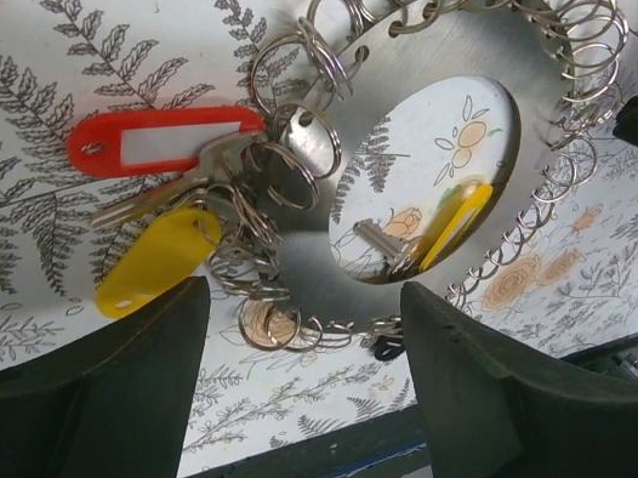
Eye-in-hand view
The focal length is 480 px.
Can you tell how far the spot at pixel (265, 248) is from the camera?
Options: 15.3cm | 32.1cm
15.3cm
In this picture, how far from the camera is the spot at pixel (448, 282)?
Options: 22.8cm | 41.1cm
22.8cm
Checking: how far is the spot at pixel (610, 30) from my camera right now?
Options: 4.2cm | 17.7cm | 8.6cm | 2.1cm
17.7cm
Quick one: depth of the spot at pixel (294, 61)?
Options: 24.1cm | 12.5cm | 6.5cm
12.5cm
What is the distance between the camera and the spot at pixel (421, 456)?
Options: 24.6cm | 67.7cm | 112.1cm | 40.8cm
40.8cm
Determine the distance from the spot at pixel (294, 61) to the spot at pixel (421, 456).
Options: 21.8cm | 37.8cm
37.8cm
